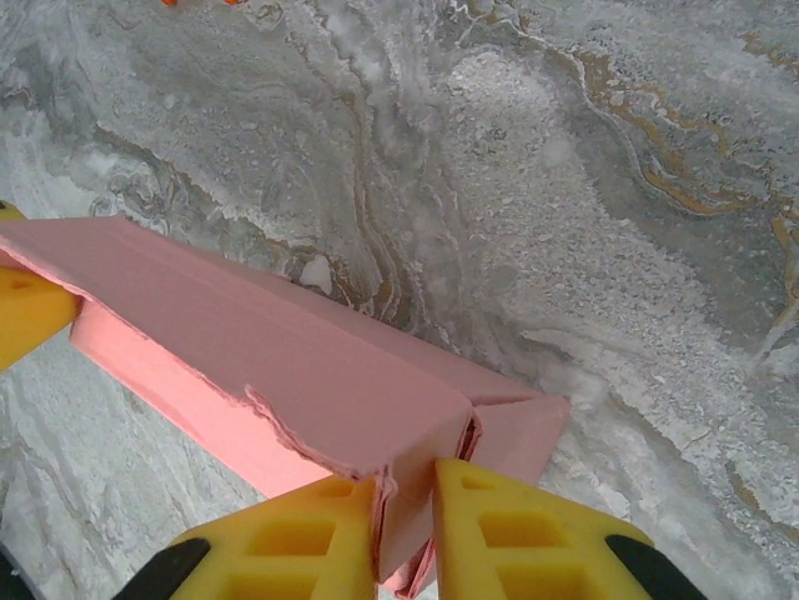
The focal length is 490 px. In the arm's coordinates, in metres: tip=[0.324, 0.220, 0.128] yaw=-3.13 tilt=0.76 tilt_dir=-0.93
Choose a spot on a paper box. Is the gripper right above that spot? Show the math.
Paper box: at (250, 363)
Spot straight below the gripper: (545, 427)
Offset right in the picture ≈ -0.023 m
Offset up in the picture ≈ 0.024 m
Picture right, in the arm's axes = (cos(yaw), sin(yaw)) = (cos(-3.13), sin(-3.13)) = (-1.000, -0.012)
Picture up, in the arm's axes = (-sin(yaw), cos(yaw)) = (0.012, -1.000)
Move = offset right × picture right + offset up × picture up = -0.023 × (-1.000, -0.012) + 0.024 × (0.012, -1.000) = (0.023, -0.024) m
Target = tip + move = (0.324, 0.220) + (0.023, -0.024) = (0.347, 0.196) m
Distance to move = √(0.023² + (-0.024)²) = 0.033 m
Lined up (within 0.02 m)? 0.033 ≥ 0.02, so no
